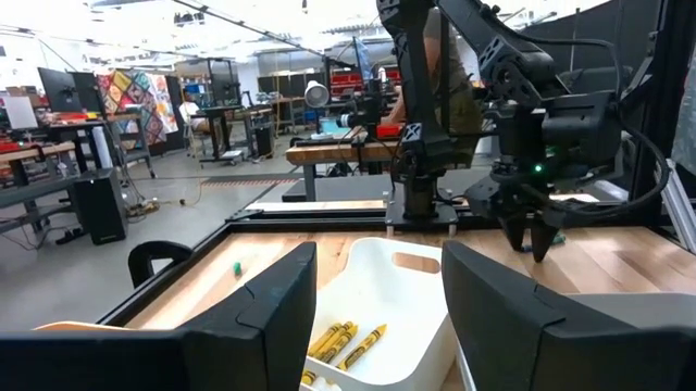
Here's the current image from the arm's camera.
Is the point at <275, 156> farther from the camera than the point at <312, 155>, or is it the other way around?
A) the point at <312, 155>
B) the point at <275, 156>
B
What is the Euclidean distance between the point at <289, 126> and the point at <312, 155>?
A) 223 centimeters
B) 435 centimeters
B
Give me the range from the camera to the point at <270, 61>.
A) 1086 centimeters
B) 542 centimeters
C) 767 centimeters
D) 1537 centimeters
B
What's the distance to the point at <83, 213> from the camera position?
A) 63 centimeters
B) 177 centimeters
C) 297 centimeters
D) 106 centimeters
C
